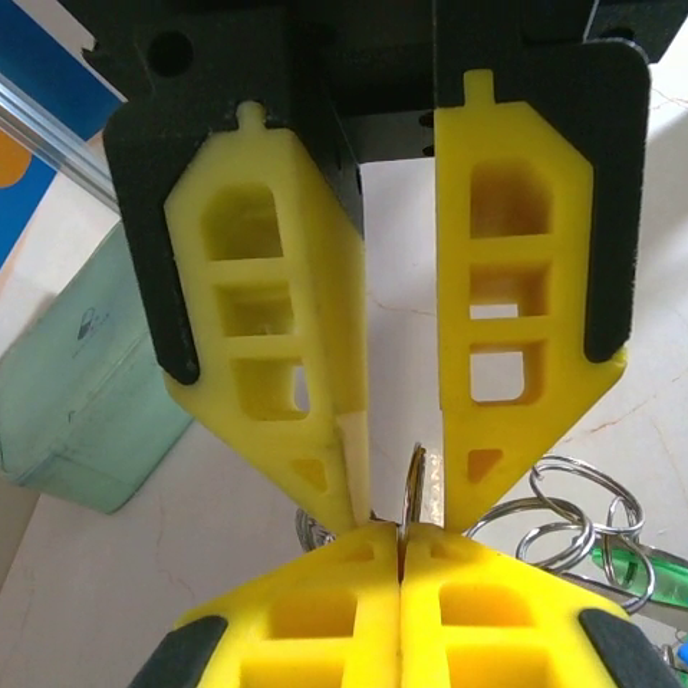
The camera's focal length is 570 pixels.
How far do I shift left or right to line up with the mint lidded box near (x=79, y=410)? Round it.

Lining my fingers up with the mint lidded box near (x=79, y=410) takes a sideways move of 0.26 m left.

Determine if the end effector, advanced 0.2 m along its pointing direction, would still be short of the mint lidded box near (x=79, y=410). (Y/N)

Y

